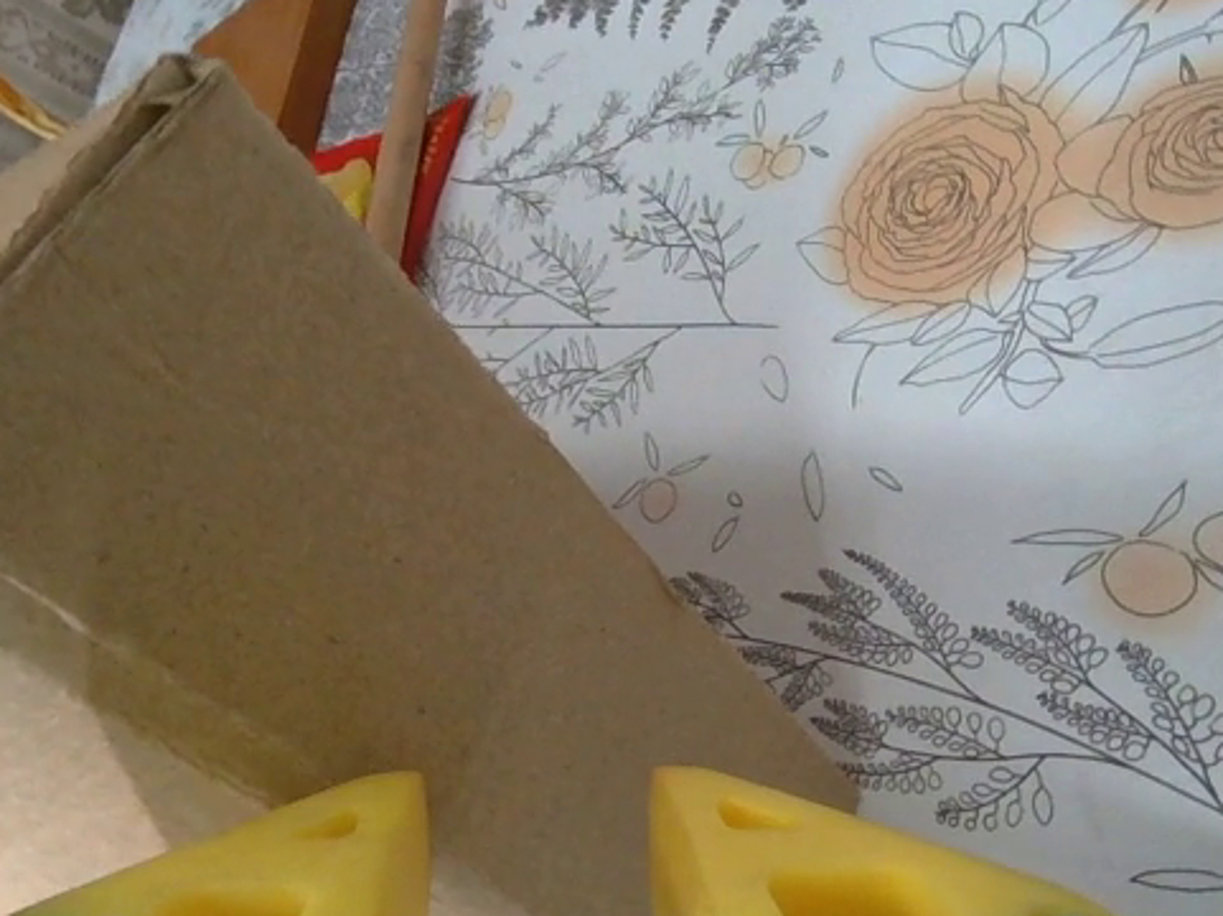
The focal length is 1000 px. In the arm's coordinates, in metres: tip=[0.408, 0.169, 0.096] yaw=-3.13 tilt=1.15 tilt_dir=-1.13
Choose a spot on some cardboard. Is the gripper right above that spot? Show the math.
Cardboard: pixel (194, 540)
Where the gripper would land: (913, 884)
Gap right in the image ≈ -0.002 m
Gap up in the image ≈ 0.016 m
Image right, in the arm's axes = (cos(yaw), sin(yaw)) = (cos(-3.13), sin(-3.13)) = (-1.000, -0.012)
Image up, in the arm's axes = (-sin(yaw), cos(yaw)) = (0.012, -1.000)
Move = gap right × image right + gap up × image up = -0.002 × (-1.000, -0.012) + 0.016 × (0.012, -1.000) = (0.002, -0.016) m
Target = tip + move = (0.408, 0.169) + (0.002, -0.016) = (0.410, 0.153) m
Length of the move = √(0.002² + (-0.016)²) = 0.016 m
Lined up (within 0.02 m)? 0.016 < 0.02, so yes
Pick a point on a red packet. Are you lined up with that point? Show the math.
Red packet: pixel (443, 136)
Where the gripper would land: (913, 884)
Gap right in the image ≈ -0.095 m
Gap up in the image ≈ 0.218 m
Image right, in the arm's axes = (cos(yaw), sin(yaw)) = (cos(-3.13), sin(-3.13)) = (-1.000, -0.012)
Image up, in the arm's axes = (-sin(yaw), cos(yaw)) = (0.012, -1.000)
Move = gap right × image right + gap up × image up = -0.095 × (-1.000, -0.012) + 0.218 × (0.012, -1.000) = (0.098, -0.217) m
Target = tip + move = (0.408, 0.169) + (0.098, -0.217) = (0.506, -0.048) m
Length of the move = √(0.098² + (-0.217)²) = 0.238 m
Lined up (within 0.02 m)? 0.238 ≥ 0.02, so no
